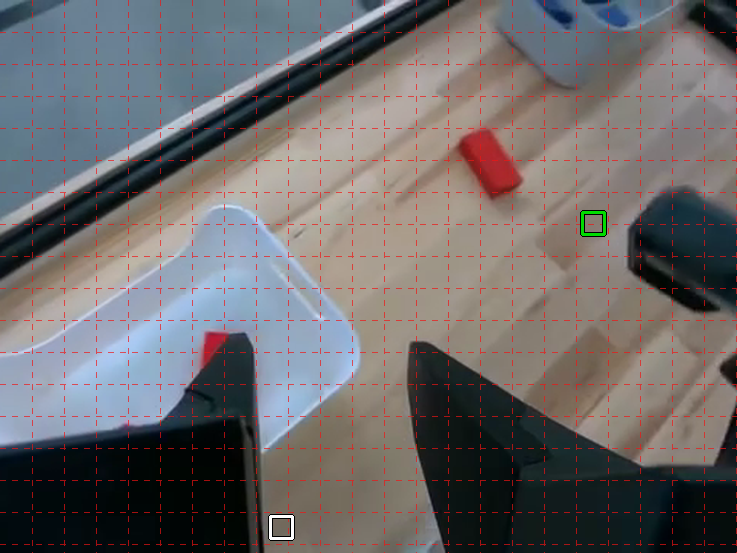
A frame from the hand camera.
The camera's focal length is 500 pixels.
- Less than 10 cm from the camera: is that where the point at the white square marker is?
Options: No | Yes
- No
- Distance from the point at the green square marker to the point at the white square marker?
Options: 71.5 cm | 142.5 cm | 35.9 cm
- 35.9 cm
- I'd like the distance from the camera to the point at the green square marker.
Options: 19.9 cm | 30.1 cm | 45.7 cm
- 45.7 cm
